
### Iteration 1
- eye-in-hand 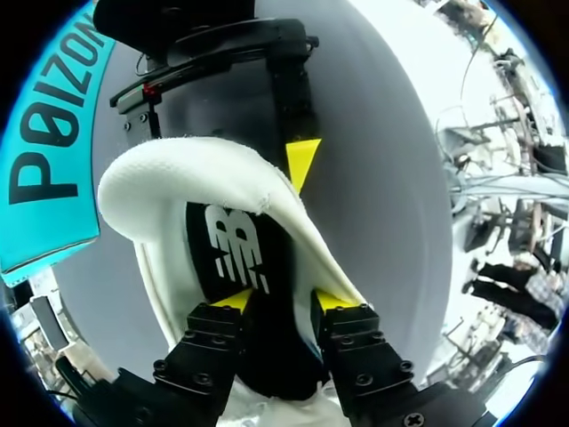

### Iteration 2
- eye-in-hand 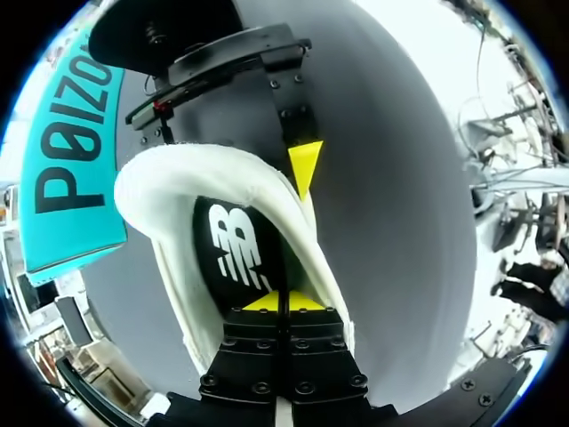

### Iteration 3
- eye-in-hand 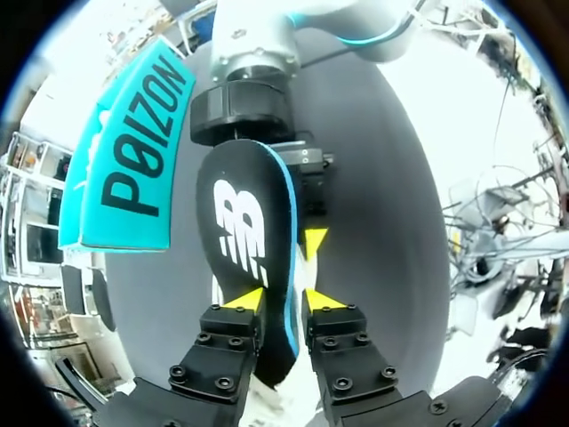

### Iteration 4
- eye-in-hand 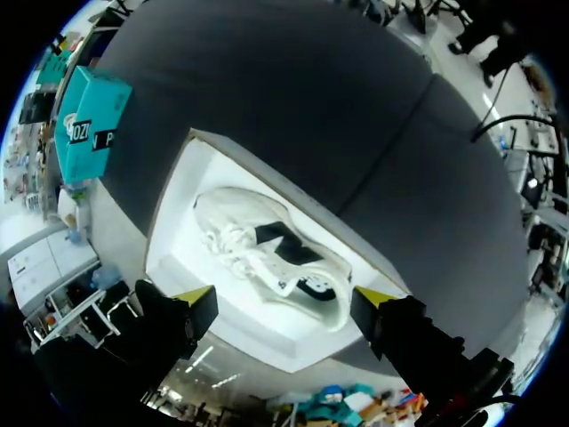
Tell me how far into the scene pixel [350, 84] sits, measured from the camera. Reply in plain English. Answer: Pixel [350, 84] sits 23.7 cm from the camera.
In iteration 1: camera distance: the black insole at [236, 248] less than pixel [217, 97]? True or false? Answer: True
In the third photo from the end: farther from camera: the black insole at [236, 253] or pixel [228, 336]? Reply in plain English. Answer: Comparing how far the black insole at [236, 253] and pixel [228, 336] are from the camera, the farther is the black insole at [236, 253].
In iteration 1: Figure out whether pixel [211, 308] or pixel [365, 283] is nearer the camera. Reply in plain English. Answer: Of pixel [365, 283] and pixel [211, 308], nearest the camera position is pixel [211, 308].
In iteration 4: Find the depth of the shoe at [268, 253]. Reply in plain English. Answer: The shoe at [268, 253] is at a depth of 23.5 cm.
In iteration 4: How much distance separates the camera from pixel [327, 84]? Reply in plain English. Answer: The camera is separated from pixel [327, 84] by 24.3 cm.
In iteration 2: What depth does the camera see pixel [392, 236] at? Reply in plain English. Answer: The range from the camera to pixel [392, 236] is 14.2 cm.
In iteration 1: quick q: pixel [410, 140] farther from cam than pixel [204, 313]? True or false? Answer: True
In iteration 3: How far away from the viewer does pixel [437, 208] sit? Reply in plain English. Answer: The depth of pixel [437, 208] is 18.5 cm.
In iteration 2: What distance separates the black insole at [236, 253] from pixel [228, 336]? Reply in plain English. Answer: Going straight from the black insole at [236, 253] to pixel [228, 336] covers 4.9 cm.
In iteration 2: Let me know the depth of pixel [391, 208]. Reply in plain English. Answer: Pixel [391, 208] appears at a camera distance of 14.0 cm.
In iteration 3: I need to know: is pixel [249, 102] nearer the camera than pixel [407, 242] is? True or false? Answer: True
